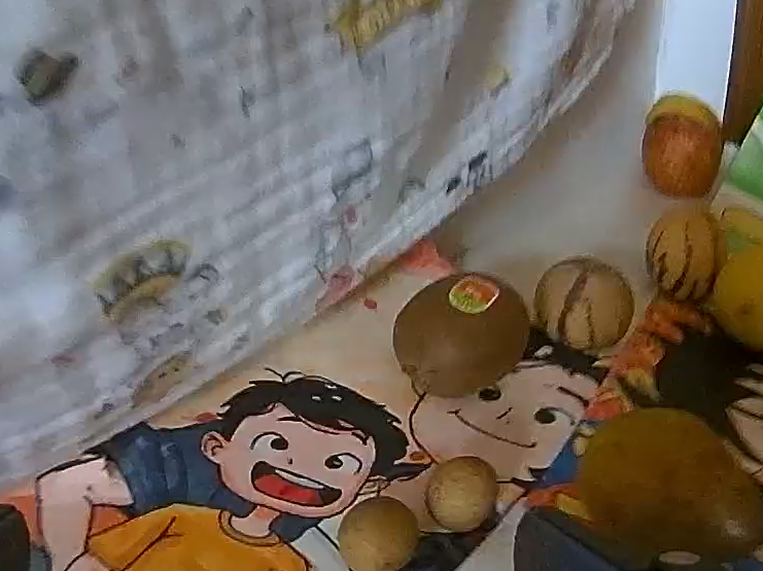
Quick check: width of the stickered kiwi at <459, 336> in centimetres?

6.1

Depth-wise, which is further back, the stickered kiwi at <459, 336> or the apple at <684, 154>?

apple

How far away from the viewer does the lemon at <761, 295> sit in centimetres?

32.7

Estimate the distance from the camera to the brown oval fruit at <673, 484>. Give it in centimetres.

22.3

